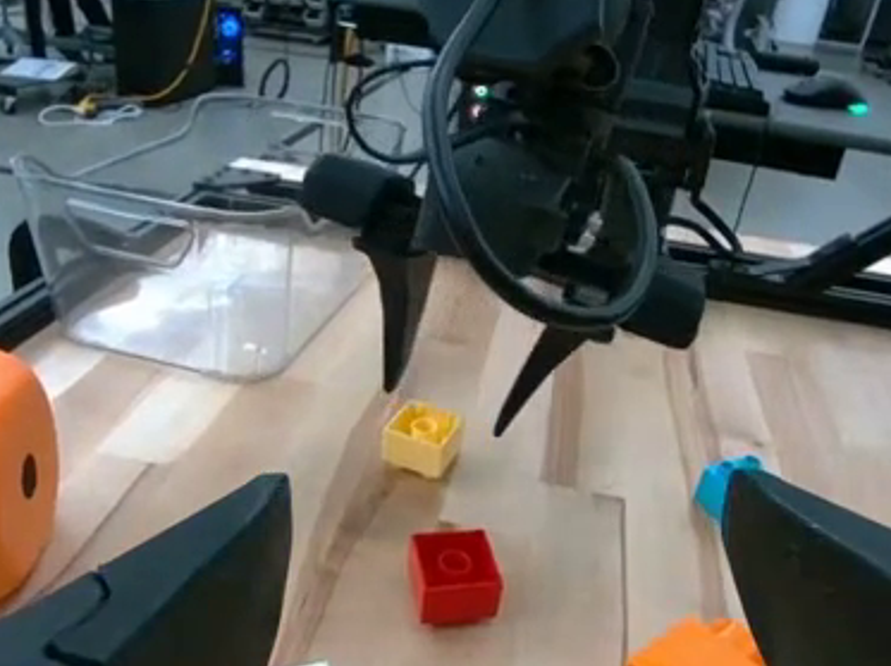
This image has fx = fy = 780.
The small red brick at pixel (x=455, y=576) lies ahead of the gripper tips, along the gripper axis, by 0.161 m.
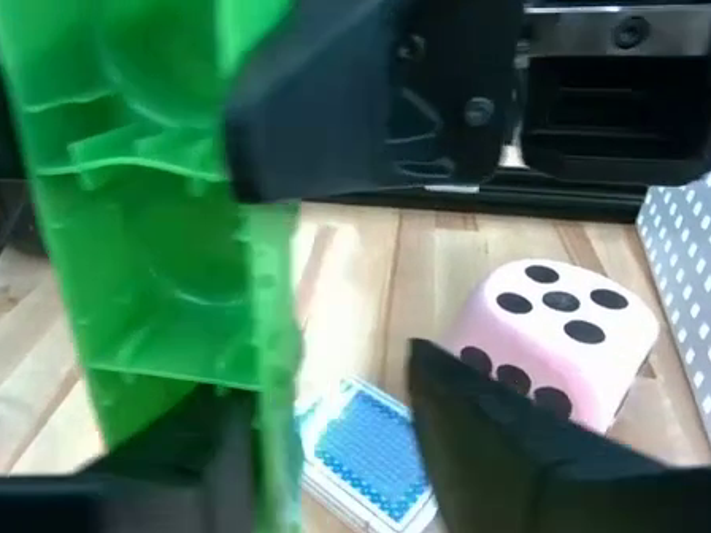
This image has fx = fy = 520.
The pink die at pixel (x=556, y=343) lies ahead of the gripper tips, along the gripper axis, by 0.106 m.
